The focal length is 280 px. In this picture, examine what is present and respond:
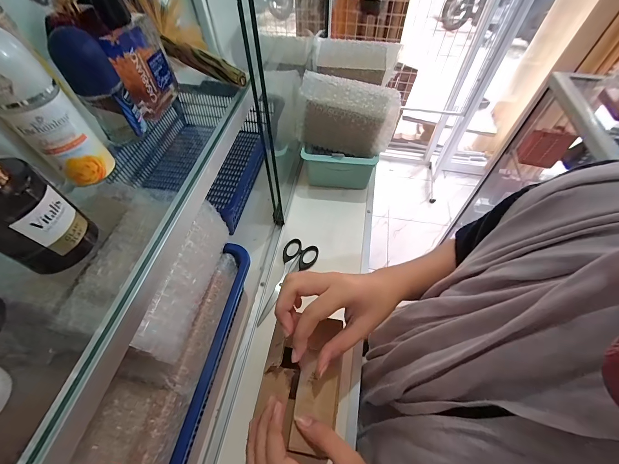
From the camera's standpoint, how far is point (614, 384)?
0.287ft

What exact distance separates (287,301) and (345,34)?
4.957 ft

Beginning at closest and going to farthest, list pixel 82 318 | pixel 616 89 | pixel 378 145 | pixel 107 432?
pixel 82 318
pixel 107 432
pixel 378 145
pixel 616 89

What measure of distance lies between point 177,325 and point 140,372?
7.5 centimetres

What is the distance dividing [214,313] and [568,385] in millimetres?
328

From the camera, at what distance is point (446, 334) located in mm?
249

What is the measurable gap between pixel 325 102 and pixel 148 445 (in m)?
0.487

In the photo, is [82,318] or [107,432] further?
[107,432]

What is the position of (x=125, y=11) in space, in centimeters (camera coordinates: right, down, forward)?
(-15.4, -18.4, 23.7)

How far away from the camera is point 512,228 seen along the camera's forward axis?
246 mm

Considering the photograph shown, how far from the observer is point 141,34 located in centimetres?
26.0

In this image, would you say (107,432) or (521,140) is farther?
(521,140)

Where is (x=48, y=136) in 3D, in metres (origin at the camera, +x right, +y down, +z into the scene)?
(-0.182, -0.067, 0.197)

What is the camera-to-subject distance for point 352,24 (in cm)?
132.8

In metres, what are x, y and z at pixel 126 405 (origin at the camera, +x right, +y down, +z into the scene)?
(-0.185, 0.175, 0.285)

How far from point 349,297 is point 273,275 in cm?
21.2

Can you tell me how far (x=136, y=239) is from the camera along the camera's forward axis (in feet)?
0.960

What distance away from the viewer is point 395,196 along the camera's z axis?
74.71 inches

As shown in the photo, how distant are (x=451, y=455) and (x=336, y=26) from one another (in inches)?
62.14

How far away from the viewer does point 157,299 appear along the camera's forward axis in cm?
26.1

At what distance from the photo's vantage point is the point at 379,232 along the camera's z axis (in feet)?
5.705

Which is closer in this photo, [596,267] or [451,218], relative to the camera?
[596,267]

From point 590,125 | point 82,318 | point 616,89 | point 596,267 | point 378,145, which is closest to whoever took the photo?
point 596,267
